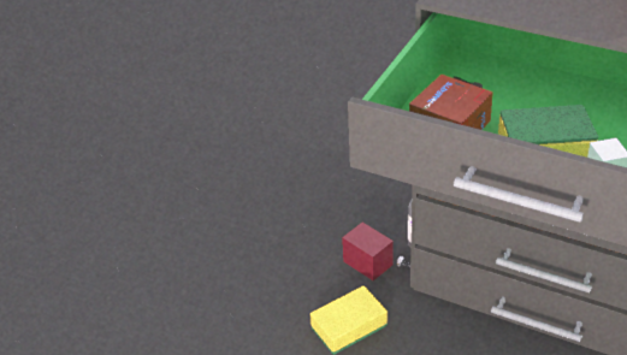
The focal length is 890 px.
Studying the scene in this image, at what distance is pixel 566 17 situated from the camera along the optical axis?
46.23 inches

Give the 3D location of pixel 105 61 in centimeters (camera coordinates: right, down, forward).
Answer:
(-51.4, -28.6, 221.9)

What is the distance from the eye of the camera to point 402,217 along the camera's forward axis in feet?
5.672

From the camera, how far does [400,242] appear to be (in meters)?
1.676

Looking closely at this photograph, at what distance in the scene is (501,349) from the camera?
147.1cm

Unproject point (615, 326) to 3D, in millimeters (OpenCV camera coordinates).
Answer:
(476, 236, 1393)

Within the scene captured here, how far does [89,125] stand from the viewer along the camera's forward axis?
6.612 ft

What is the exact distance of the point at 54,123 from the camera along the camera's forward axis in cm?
202.9

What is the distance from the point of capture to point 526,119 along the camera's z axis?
44.30 inches

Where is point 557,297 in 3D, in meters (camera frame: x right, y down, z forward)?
(0.391, 0.193, 1.416)

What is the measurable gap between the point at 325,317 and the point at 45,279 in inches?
21.01

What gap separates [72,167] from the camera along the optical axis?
1902 millimetres

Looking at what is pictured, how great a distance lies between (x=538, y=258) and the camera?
54.48 inches
